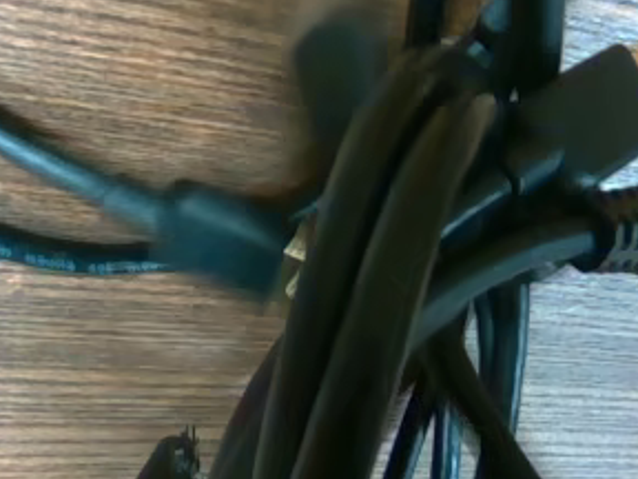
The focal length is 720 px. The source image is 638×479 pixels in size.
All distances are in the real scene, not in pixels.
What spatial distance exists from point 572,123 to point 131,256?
0.073m

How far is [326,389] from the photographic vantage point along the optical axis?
66 mm

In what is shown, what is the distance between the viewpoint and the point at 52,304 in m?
0.122

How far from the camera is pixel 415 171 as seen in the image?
7.6 centimetres

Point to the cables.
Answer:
(499, 276)

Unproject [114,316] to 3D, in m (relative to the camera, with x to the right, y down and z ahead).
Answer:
(-0.037, 0.014, 0.127)

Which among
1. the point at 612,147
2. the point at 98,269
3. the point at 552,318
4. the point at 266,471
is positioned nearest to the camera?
the point at 266,471

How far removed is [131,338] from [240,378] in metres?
0.024

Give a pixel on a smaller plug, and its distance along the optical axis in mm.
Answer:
(610, 103), 99 mm

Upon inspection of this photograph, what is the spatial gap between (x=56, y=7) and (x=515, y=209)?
0.240 ft

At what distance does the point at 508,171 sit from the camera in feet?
0.316

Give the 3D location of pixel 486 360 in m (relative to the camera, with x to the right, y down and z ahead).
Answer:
(0.030, 0.022, 0.135)

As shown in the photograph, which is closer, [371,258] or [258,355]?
[371,258]

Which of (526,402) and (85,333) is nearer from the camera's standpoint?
(85,333)

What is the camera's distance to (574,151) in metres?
0.098

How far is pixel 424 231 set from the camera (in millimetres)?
72

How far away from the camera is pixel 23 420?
0.422 feet

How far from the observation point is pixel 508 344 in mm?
133
